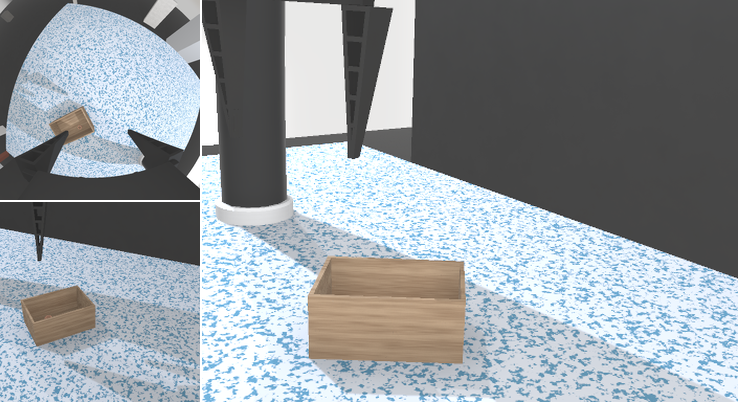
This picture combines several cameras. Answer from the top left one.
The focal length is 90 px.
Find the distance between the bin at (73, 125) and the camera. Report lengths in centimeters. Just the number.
28.9
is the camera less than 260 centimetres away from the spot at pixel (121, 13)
Yep.
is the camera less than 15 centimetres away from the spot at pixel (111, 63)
Nope.
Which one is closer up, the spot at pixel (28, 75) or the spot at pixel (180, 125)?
spot at pixel (28, 75)
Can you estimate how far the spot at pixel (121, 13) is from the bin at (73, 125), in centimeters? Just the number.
189.1
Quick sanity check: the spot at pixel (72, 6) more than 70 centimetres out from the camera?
Nope.
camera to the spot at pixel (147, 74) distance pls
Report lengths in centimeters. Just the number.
31.1
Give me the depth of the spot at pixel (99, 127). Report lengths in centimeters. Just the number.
30.0
